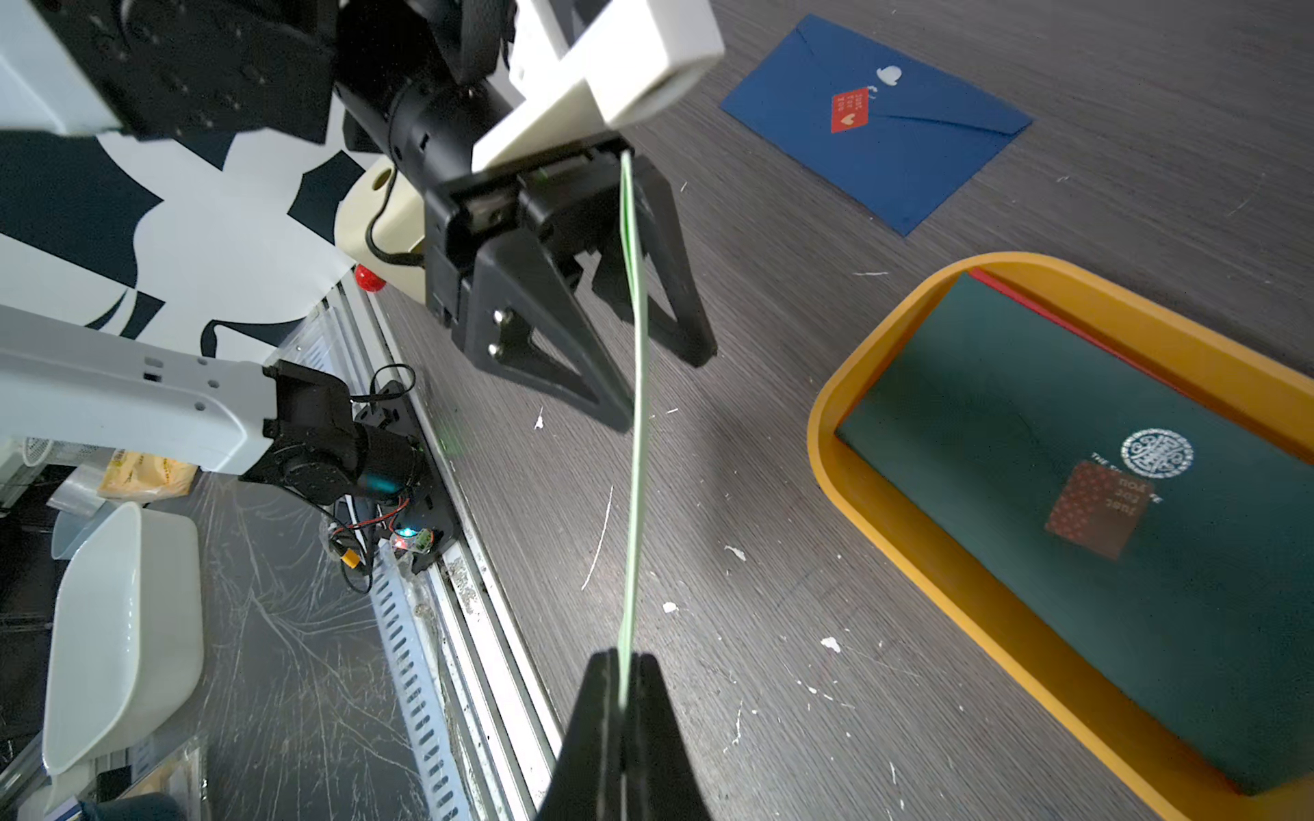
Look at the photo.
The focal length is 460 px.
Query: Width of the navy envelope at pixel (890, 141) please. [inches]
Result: 4.5 inches
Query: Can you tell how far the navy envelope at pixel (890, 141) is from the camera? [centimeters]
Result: 36.0 centimeters
